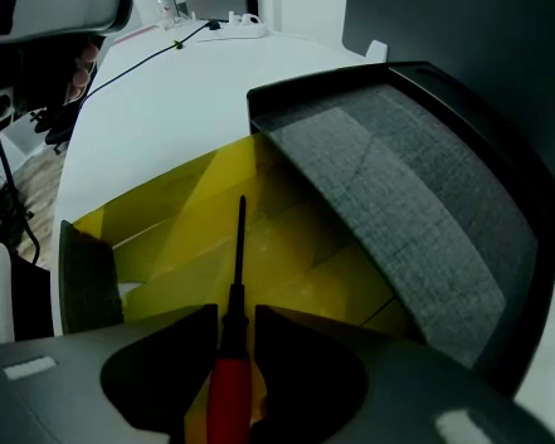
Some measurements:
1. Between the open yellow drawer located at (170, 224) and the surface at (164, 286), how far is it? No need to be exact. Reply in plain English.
They're about 50 mm apart.
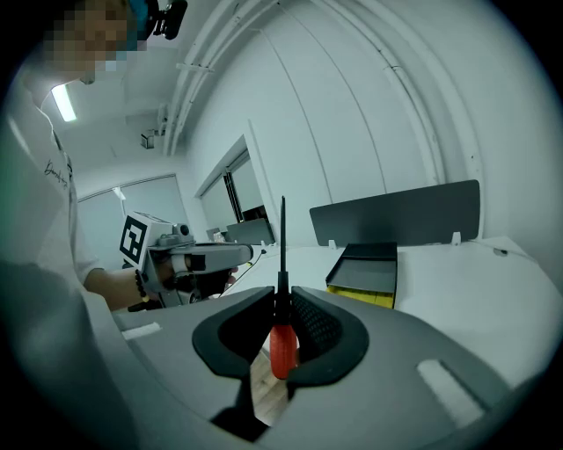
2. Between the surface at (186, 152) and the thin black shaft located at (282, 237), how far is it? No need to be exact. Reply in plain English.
They're about 3500 mm apart.
